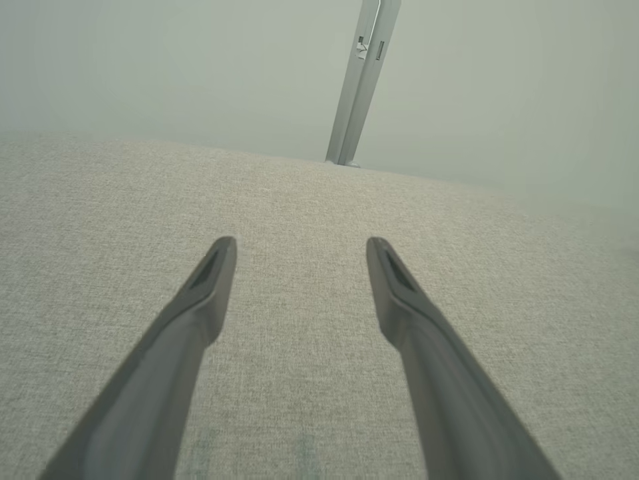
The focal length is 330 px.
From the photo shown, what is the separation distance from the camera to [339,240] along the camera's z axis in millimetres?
285

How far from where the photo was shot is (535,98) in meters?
0.743

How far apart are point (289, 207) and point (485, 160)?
69.8cm

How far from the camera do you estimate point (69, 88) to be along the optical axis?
0.590 meters

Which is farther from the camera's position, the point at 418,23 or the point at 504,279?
the point at 418,23

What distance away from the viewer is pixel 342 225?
305mm

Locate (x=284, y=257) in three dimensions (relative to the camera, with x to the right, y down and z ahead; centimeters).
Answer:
(-2.7, 1.3, 25.3)

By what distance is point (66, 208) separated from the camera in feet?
0.799

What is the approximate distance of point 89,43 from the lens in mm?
549

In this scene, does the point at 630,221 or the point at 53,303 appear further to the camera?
the point at 630,221

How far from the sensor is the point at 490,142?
79.8cm

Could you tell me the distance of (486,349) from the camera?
227 millimetres

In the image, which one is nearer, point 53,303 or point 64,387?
point 64,387

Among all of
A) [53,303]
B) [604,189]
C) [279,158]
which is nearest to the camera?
[53,303]

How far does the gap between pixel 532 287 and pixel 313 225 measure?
0.647 feet

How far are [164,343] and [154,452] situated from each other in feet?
0.064

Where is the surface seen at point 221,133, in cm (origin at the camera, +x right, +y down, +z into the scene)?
(-21.6, -23.5, 69.3)

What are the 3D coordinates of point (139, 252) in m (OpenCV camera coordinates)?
(-0.130, 0.009, 0.223)

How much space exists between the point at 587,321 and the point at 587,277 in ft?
0.255

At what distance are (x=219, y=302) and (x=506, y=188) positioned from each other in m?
0.964

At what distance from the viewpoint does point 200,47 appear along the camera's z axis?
585mm

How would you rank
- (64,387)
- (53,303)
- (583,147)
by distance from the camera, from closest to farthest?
1. (64,387)
2. (53,303)
3. (583,147)

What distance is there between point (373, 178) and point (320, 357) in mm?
285
